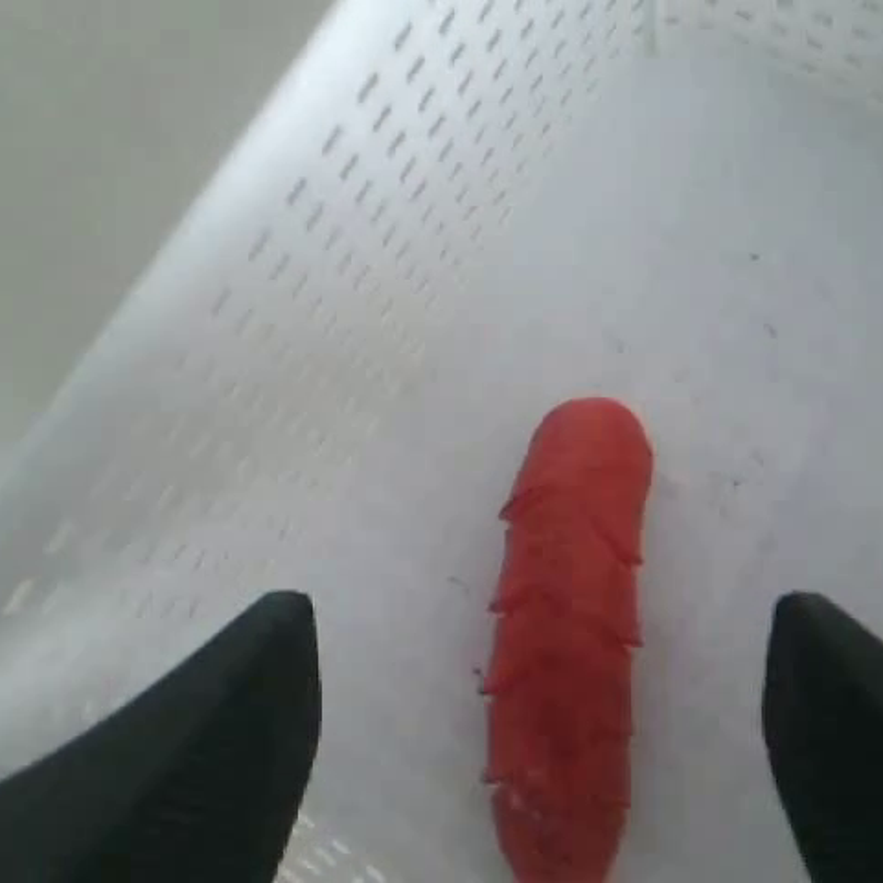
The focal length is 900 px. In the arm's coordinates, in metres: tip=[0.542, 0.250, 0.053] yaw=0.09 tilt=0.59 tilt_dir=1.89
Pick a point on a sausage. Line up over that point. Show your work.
Sausage: at (571, 499)
Spot straight below the gripper: (581, 643)
Gap right in the image ≈ -0.003 m
Gap up in the image ≈ 0.027 m
Image right, in the arm's axes = (cos(yaw), sin(yaw)) = (cos(0.09), sin(0.09)) = (0.996, 0.090)
Image up, in the arm's axes = (-sin(yaw), cos(yaw)) = (-0.090, 0.996)
Move = gap right * image right + gap up * image up = -0.003 * (0.996, 0.090) + 0.027 * (-0.090, 0.996) = (-0.005, 0.027) m
Target = tip + move = (0.542, 0.250) + (-0.005, 0.027) = (0.537, 0.277) m
Distance to move = sqrt((-0.005)^2 + 0.027^2) = 0.027 m
Lined up already (within 0.02 m)? 0.027 >= 0.02, so no
